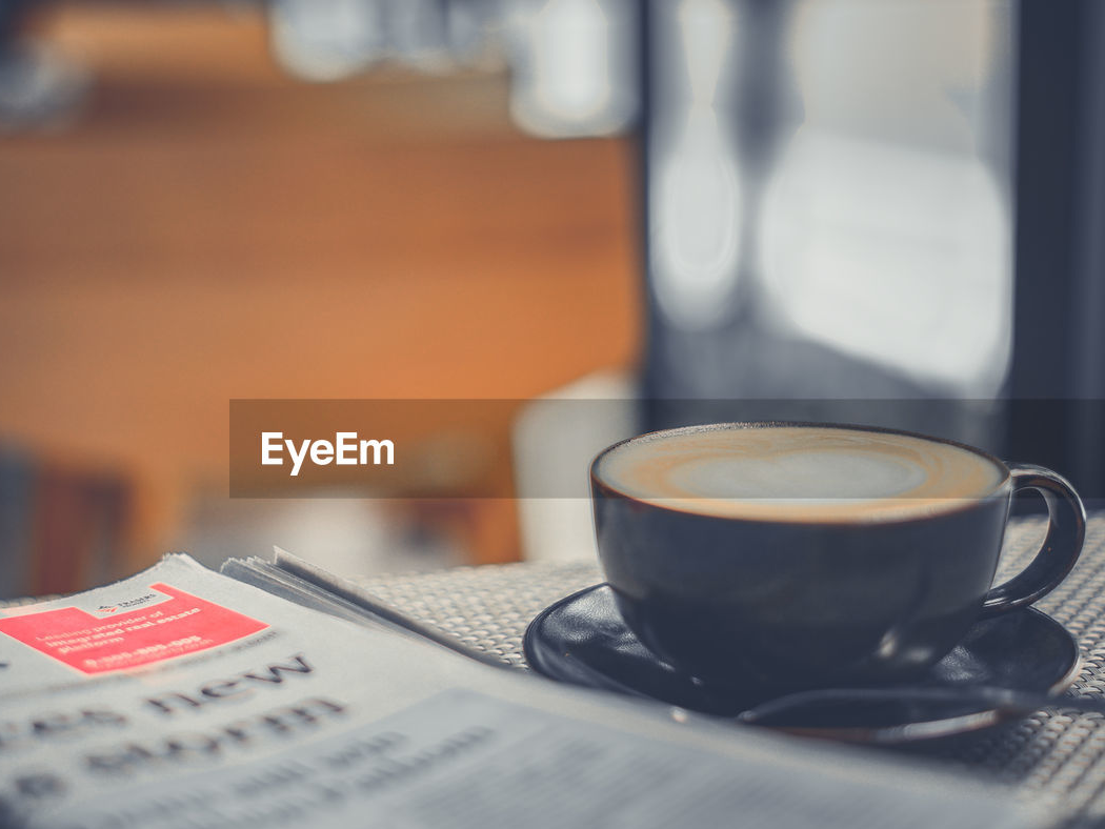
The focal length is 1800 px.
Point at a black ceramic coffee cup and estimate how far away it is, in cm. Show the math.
Position in the image: (812, 552)
Edge pixels: (599, 552), (1080, 552)
Span in pixels = 1080 - 599 = 481 px
Actual span ~ 11.8 cm
Depth = focal length * actual span / span in pixels = 1800 * 11.8 / 481 = 44.2 cm
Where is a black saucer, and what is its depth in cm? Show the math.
Position in the image: (642, 671)
Edge pixels: (524, 651), (1066, 684)
Span in pixels = sqrt((1066 - 524)**2 + (684 - 651)**2) = 543 px
Actual span ~ 14.1 cm
Depth = focal length * actual span / span in pixels = 1800 * 14.1 / 543 = 46.7 cm
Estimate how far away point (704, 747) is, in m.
0.393
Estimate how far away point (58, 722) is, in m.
0.418
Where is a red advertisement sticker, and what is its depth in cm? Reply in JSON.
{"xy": [128, 630], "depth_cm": 47.9}
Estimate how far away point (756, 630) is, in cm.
43.7
